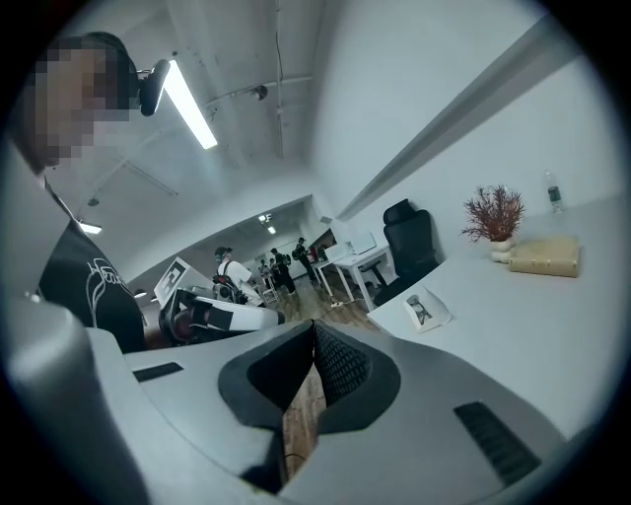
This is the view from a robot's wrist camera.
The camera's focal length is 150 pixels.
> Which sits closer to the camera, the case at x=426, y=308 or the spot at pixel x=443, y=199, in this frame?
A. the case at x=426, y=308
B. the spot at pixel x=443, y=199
A
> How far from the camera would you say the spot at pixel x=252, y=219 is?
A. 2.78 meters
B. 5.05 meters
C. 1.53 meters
A
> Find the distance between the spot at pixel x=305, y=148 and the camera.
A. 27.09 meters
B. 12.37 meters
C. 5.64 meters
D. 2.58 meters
D
